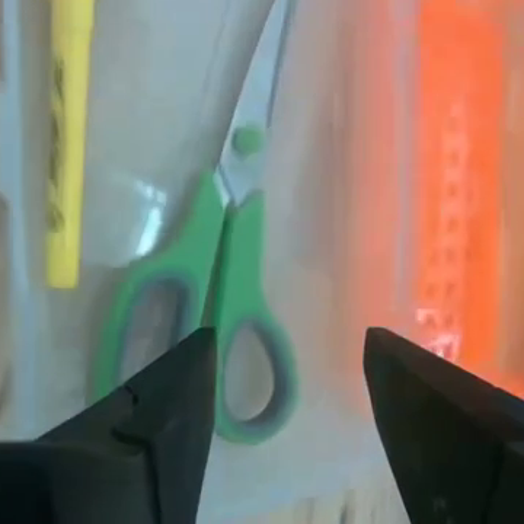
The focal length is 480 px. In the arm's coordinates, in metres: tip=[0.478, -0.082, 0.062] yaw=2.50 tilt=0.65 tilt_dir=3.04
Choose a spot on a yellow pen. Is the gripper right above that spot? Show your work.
Yellow pen: at (67, 139)
Spot straight below the gripper: (191, 317)
Gap right in the picture ≈ -0.034 m
Gap up in the picture ≈ 0.054 m
Picture right, in the arm's axes = (cos(yaw), sin(yaw)) = (cos(2.50), sin(2.50)) = (-0.801, 0.598)
Picture up, in the arm's axes = (-sin(yaw), cos(yaw)) = (-0.598, -0.801)
Move = gap right * picture right + gap up * picture up = -0.034 * (-0.801, 0.598) + 0.054 * (-0.598, -0.801) = (-0.005, -0.064) m
Target = tip + move = (0.478, -0.082) + (-0.005, -0.064) = (0.473, -0.146) m
Distance to move = sqrt((-0.005)^2 + (-0.064)^2) = 0.064 m
Lined up (within 0.02 m)? 0.064 >= 0.02, so no
